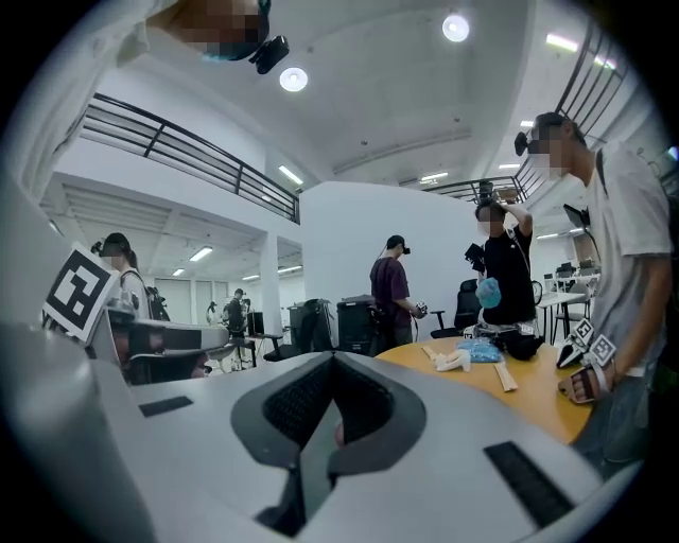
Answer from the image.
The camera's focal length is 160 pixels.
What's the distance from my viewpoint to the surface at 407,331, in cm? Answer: Maybe 128.4 cm.
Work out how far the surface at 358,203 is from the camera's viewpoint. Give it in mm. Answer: About 2817 mm from the camera.
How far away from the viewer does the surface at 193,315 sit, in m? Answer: Approximately 4.627 m.
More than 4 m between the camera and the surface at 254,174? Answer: no
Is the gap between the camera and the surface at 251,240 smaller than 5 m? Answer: yes
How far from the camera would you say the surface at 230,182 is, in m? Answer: 2.135 m from the camera.
